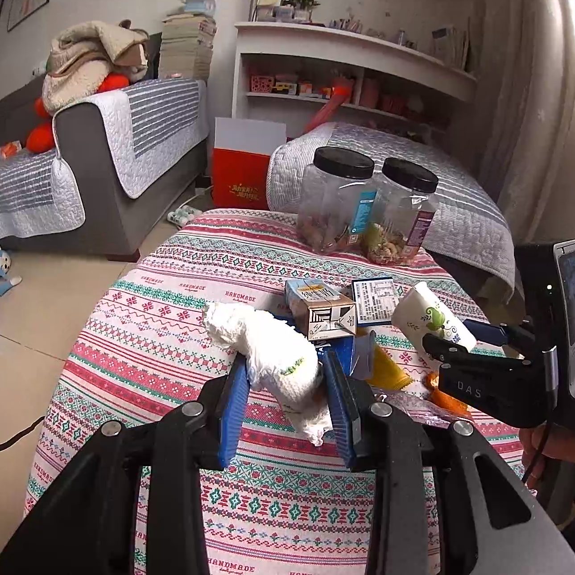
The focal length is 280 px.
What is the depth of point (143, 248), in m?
0.81
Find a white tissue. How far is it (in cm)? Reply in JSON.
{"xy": [281, 360], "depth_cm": 10.9}
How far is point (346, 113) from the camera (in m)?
1.11
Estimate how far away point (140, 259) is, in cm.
78.2
